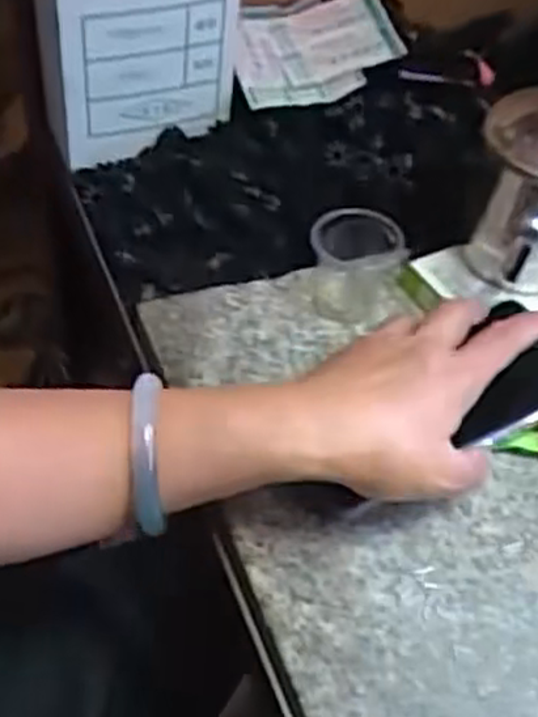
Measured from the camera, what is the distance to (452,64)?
0.720 metres

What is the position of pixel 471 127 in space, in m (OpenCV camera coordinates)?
(0.139, -0.156, 0.661)

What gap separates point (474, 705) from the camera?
0.375 m

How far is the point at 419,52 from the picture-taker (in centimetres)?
69.7

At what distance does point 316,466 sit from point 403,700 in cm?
10.9

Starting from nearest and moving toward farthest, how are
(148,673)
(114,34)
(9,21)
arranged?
1. (148,673)
2. (114,34)
3. (9,21)

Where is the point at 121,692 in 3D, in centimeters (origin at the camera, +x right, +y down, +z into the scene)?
(-8.9, 20.2, 51.4)

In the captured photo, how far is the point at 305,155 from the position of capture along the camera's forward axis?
2.103 ft

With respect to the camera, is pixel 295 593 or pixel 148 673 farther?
pixel 148 673

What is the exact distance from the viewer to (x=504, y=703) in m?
0.377

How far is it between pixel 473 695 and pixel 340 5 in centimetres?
49.7

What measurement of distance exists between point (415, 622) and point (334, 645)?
0.040 m

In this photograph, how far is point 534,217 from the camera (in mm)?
478

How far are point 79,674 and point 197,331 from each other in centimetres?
21.6

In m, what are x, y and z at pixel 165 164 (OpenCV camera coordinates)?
(-0.071, -0.128, 0.627)

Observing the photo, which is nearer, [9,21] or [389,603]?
[389,603]

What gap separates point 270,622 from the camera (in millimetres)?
396

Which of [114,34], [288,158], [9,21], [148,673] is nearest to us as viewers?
[148,673]

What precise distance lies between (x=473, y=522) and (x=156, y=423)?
170 mm

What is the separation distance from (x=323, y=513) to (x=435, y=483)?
2.68 inches

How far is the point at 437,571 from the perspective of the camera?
422mm

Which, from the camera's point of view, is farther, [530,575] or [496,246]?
[496,246]

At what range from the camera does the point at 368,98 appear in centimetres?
66.1
